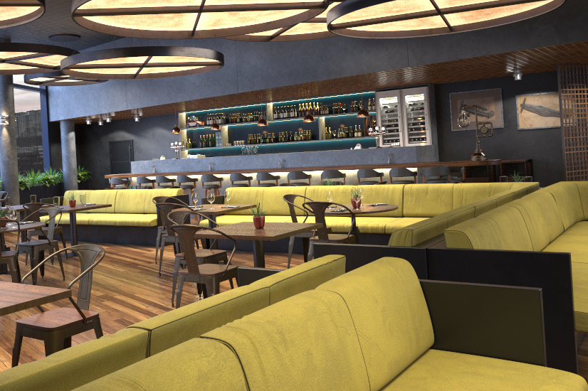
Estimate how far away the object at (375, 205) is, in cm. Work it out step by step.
Edges: (367, 205), (389, 204)
Real size ≈ 25.5 cm
Size in pixels = √((389 - 367)² + (205 - 204)²) = 22 px
Focal length ≈ 630 px
Distance = focal length × real size / size in pixels = 630 × 25.5 / 22 = 730.2 cm
